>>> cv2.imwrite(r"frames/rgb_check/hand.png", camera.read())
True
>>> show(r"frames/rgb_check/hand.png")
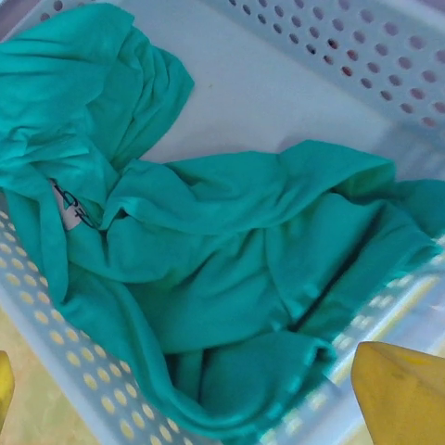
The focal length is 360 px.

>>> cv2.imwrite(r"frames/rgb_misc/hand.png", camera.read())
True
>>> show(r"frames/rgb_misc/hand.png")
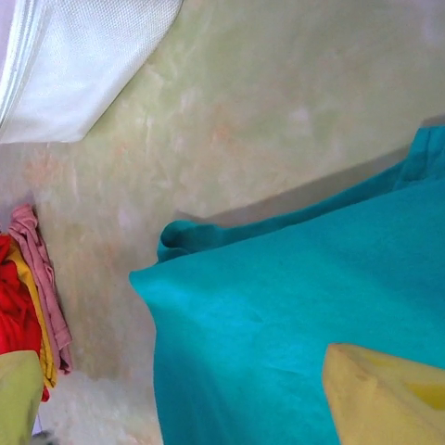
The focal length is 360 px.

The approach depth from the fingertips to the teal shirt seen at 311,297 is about 2 inches.
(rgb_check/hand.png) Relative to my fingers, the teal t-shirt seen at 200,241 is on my right.
